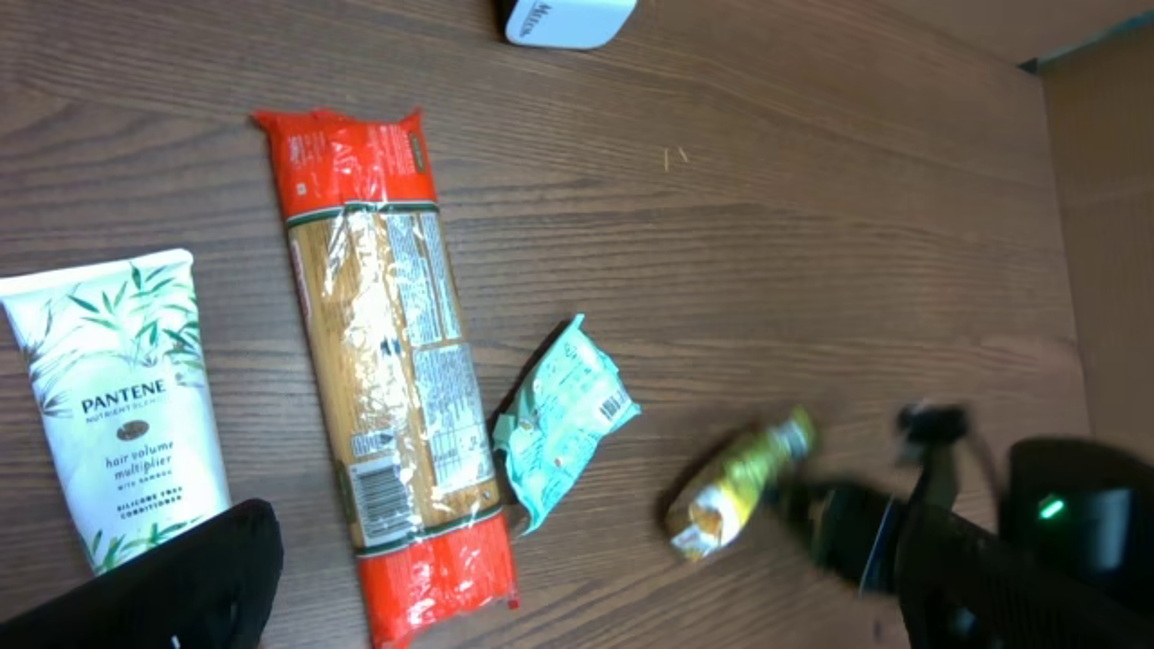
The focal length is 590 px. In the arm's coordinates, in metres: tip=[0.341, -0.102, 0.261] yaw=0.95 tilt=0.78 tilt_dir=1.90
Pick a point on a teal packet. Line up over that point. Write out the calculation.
Teal packet: at (570, 406)
Where the gripper would land: (339, 449)
Error right in the picture ≈ 0.137 m
Error up in the picture ≈ 0.025 m
Picture right, in the arm's axes = (cos(yaw), sin(yaw)) = (cos(0.95), sin(0.95)) = (0.582, 0.813)
Picture up, in the arm's axes = (-sin(yaw), cos(yaw)) = (-0.813, 0.582)
Move = error right × picture right + error up × picture up = 0.137 × (0.582, 0.813) + 0.025 × (-0.813, 0.582) = (0.059, 0.126) m
Goal = tip + move = (0.341, -0.102) + (0.059, 0.126) = (0.400, 0.024) m
Length of the move = √(0.059² + 0.126²) = 0.139 m
Lined up before the move (within 0.02 m)? 0.139 ≥ 0.02, so no
